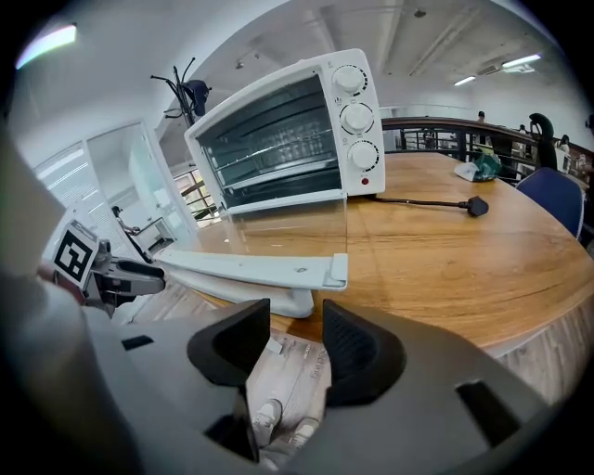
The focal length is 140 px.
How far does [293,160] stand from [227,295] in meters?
0.277

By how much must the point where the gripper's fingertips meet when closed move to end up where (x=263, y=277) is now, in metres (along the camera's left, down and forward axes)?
(0.018, -0.021, -0.008)

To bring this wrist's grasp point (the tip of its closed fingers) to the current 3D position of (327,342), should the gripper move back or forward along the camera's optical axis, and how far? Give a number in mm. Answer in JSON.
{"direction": "back", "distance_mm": 24}

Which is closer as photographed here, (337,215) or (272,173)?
(337,215)

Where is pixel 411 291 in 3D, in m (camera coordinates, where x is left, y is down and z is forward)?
(-0.103, 0.053, 0.101)

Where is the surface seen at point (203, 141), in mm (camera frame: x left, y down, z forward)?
(239, -235, 278)

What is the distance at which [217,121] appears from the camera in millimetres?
231

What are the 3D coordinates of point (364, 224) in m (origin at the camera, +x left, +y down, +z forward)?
(-0.103, -0.014, 0.204)

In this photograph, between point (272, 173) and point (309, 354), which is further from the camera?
point (309, 354)

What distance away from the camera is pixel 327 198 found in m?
0.264

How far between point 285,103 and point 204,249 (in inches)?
14.07

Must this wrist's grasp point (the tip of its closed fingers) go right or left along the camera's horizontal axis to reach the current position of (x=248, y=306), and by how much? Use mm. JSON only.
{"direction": "left", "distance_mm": 25}

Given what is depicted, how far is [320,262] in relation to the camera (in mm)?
99

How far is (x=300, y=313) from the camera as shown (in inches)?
4.27

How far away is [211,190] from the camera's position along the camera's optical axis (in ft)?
1.103

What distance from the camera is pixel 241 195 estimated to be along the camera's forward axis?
356 mm

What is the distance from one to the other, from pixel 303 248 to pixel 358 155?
0.565 ft

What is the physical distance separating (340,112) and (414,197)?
0.213 meters

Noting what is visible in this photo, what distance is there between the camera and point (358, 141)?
7.47 inches

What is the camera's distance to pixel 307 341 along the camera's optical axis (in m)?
0.098

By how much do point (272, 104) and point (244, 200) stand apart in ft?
0.791

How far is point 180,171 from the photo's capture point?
3.631 metres

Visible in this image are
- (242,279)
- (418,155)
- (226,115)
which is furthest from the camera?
(418,155)

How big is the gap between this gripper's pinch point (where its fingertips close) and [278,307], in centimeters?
1.8

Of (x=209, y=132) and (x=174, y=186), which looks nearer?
(x=209, y=132)

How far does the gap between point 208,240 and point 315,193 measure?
28.3 centimetres

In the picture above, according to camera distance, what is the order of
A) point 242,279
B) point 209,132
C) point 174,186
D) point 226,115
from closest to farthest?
point 242,279
point 226,115
point 209,132
point 174,186
